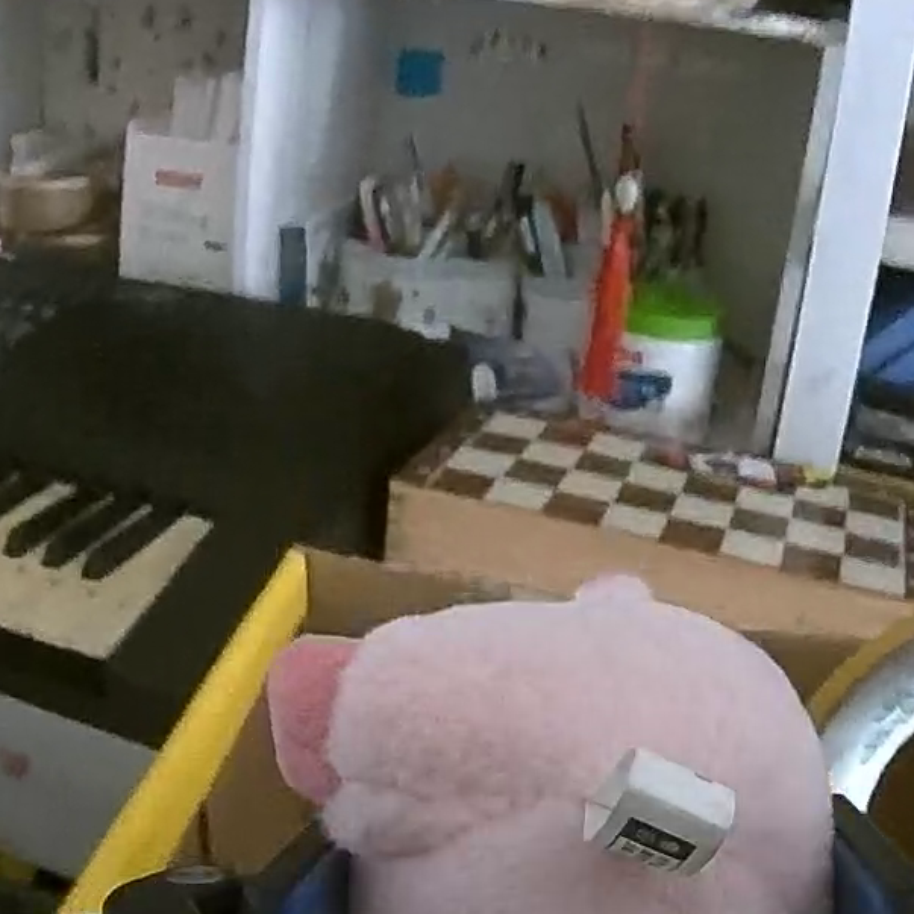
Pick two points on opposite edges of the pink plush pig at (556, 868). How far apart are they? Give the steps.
Real size ≈ 5.4 cm
Edges: (353, 898), (832, 828)
Size in the image = √((832 - 353)² + (898 - 828)²) = 484 px
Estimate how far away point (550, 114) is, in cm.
90.0
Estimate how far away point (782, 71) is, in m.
0.84
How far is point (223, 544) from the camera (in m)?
0.55
